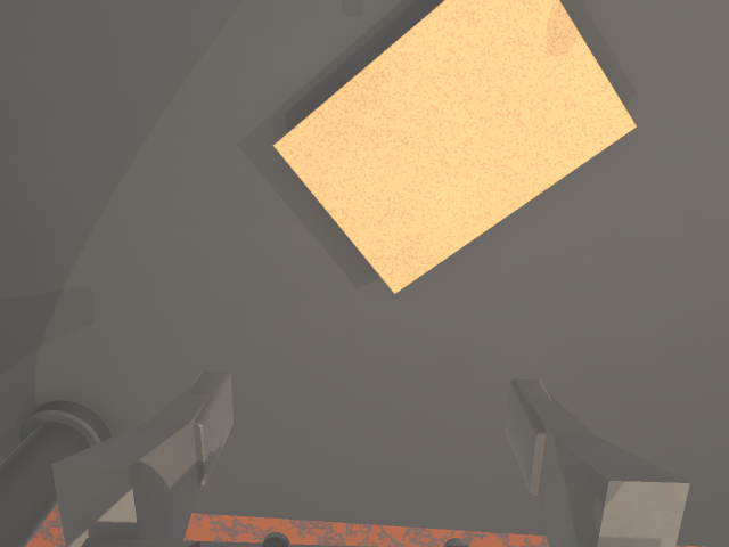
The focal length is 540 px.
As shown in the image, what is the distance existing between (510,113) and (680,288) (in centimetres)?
23.8

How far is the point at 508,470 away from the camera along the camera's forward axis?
22.25 inches

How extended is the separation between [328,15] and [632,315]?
1.214 feet

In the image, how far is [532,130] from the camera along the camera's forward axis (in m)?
0.392

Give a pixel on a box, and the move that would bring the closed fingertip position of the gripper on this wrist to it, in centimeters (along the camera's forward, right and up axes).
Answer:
[455,130], offset (22.4, 6.4, 14.5)

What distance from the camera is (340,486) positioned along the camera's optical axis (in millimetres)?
587

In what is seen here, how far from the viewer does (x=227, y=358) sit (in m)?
0.539

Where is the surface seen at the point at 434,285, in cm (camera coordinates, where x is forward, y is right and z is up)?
(49.8, 6.4, -1.1)

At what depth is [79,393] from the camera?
1.858 feet

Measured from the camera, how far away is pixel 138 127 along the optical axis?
0.464 meters

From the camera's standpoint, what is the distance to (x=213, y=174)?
0.474 m

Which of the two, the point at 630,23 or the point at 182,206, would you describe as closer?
the point at 630,23

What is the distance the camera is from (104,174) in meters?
0.481

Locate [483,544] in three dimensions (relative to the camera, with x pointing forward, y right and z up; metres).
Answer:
(1.768, 0.388, -0.882)

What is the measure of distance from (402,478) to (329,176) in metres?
0.342

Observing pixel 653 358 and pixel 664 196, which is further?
pixel 653 358

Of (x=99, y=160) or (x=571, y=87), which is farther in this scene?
(x=99, y=160)

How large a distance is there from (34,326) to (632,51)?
59.3cm
